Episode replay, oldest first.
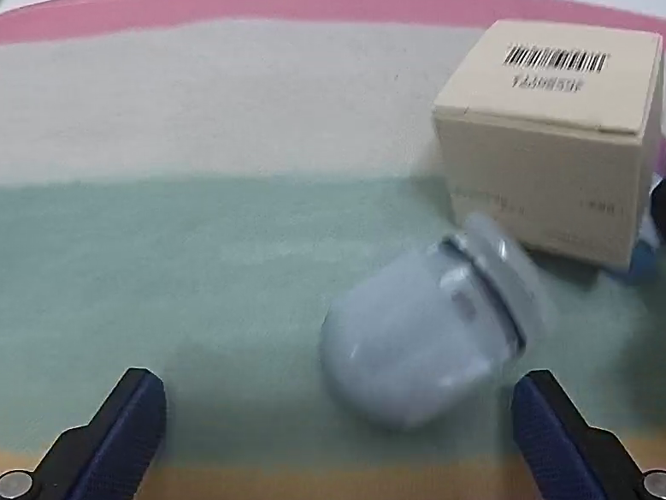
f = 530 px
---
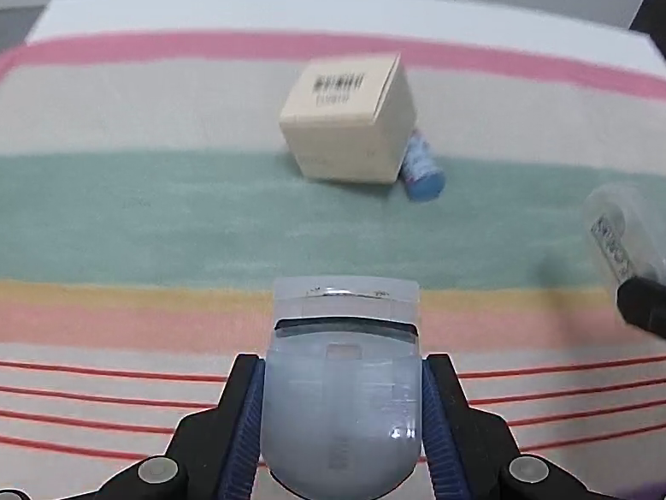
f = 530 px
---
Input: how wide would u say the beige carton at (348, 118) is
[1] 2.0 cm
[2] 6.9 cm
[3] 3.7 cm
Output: 2
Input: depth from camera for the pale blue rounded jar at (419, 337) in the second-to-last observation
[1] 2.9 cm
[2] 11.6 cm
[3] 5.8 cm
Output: 2
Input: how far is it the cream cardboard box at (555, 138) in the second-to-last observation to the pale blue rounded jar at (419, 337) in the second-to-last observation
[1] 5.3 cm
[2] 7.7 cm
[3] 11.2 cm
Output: 1
